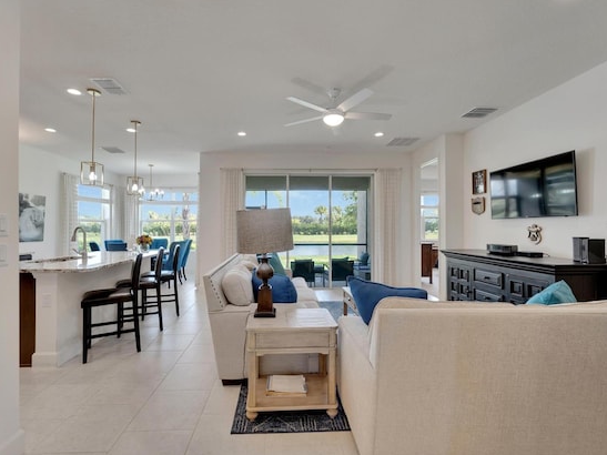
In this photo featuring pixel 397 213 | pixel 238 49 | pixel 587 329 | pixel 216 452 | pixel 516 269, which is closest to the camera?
pixel 587 329

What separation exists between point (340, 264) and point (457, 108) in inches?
151

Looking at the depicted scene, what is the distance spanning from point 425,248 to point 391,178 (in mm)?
2027

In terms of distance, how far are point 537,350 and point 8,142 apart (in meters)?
2.71

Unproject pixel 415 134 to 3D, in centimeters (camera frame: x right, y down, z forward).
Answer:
(179, -149, 550)

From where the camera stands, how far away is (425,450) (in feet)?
4.92

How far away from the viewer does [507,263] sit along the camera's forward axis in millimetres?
3485

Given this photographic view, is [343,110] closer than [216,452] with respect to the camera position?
No

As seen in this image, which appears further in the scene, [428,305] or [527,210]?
[527,210]

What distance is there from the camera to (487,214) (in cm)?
483

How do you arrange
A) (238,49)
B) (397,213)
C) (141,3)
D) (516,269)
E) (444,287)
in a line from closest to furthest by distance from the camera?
(141,3)
(238,49)
(516,269)
(444,287)
(397,213)

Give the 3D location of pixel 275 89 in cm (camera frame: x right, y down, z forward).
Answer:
(-30, -147, 359)

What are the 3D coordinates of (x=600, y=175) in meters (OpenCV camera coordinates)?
(2.69, -0.47, 3.17)

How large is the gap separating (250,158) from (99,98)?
320 cm

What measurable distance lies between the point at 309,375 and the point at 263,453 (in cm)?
69

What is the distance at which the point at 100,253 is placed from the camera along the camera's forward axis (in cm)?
454

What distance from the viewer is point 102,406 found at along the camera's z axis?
230cm

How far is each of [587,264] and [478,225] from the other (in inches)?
84.0

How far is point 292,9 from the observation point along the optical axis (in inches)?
89.7

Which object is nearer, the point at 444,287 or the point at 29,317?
the point at 29,317

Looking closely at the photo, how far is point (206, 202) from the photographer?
6.55 m

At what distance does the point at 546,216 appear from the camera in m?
3.74

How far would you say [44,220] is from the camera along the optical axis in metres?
6.50
